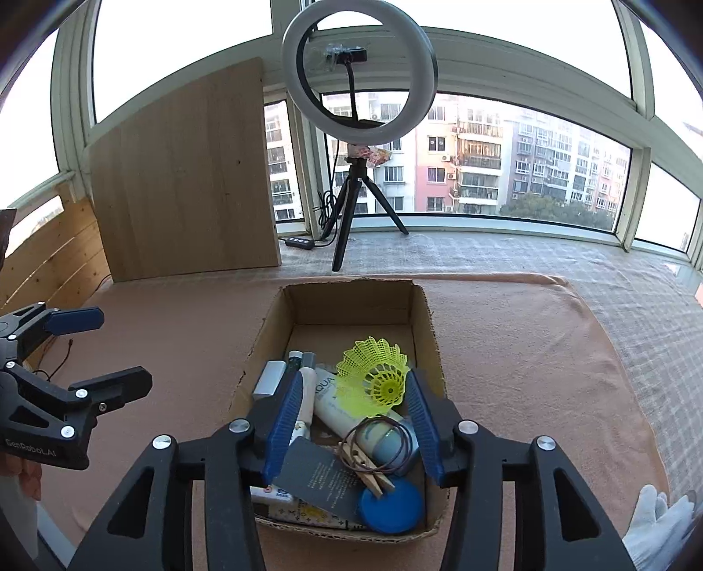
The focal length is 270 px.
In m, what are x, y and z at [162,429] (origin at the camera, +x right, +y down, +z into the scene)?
(-0.225, 0.147, 0.236)

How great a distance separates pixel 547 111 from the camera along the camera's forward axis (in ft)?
1.184

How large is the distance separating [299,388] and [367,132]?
1.234 ft

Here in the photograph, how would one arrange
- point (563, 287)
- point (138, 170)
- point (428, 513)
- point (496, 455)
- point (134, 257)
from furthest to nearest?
point (134, 257), point (138, 170), point (563, 287), point (428, 513), point (496, 455)

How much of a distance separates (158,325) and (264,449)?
0.447m

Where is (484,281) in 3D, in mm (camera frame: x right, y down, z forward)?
(213, -38, 404)

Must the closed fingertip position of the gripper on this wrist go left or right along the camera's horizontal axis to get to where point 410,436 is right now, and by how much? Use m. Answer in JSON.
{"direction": "right", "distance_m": 0.043}

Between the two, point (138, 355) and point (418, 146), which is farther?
point (418, 146)

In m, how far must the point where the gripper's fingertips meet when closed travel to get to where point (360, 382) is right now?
0.121

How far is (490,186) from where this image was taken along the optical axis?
1.728 ft

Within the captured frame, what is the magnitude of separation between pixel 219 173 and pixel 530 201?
693 mm

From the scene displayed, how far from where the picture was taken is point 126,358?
0.326 m

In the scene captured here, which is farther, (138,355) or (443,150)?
(443,150)

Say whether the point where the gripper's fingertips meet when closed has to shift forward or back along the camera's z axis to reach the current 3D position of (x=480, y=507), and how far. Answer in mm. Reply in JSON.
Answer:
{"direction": "back", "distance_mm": 84}

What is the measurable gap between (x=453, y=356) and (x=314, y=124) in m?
0.411

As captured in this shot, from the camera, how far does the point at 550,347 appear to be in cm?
28.4

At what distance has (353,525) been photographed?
156mm

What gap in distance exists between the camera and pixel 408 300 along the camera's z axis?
0.321 meters

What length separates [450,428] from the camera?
0.077 meters

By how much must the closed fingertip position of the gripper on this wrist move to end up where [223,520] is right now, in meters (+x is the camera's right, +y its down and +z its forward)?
(-0.030, 0.012, -0.088)

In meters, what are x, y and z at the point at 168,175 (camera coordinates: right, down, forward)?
(-0.375, -0.264, 0.411)

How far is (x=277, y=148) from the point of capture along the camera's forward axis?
1.642ft

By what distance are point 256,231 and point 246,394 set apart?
33.3cm

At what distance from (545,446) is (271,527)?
159 millimetres

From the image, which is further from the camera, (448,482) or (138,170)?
(138,170)

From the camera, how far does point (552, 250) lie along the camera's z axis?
48.2cm

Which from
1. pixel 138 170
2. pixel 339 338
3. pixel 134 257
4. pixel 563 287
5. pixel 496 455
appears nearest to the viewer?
pixel 496 455
